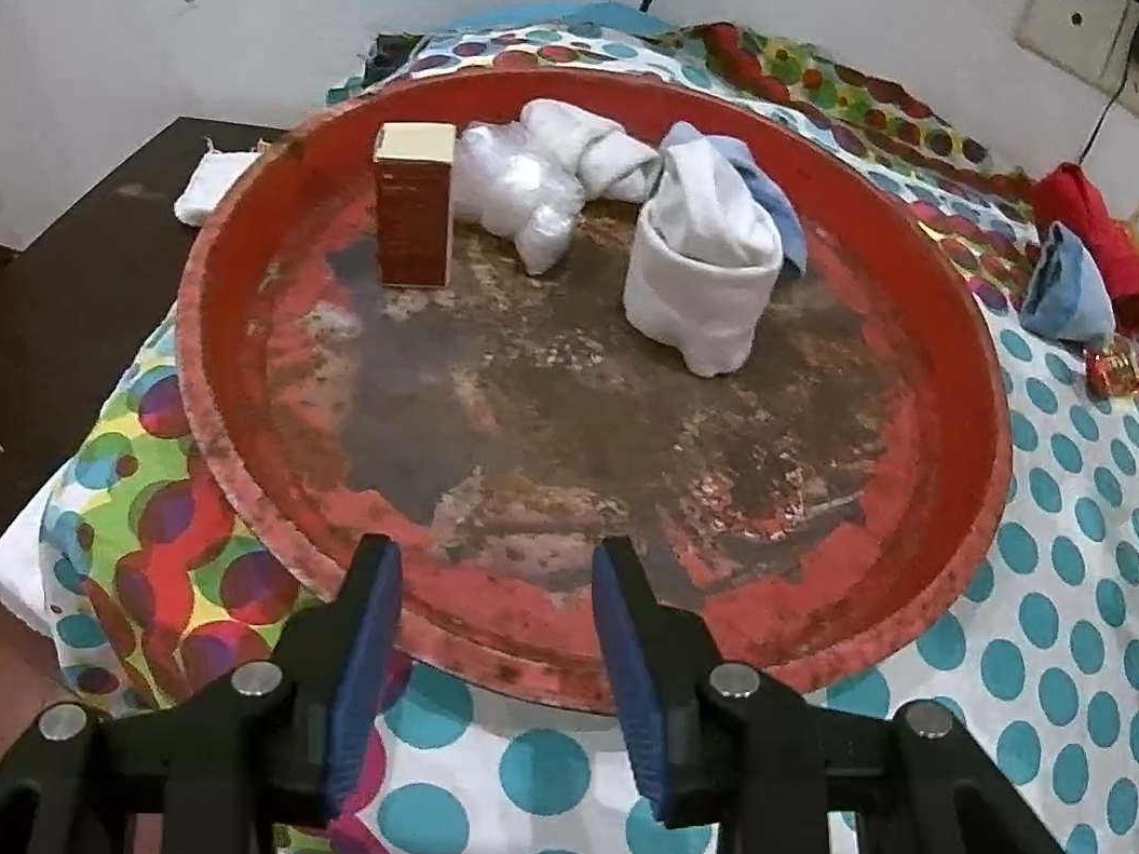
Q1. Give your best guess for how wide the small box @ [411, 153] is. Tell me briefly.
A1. About 1.1 in across.

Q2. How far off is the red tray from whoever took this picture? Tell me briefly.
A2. That's 8.4 in.

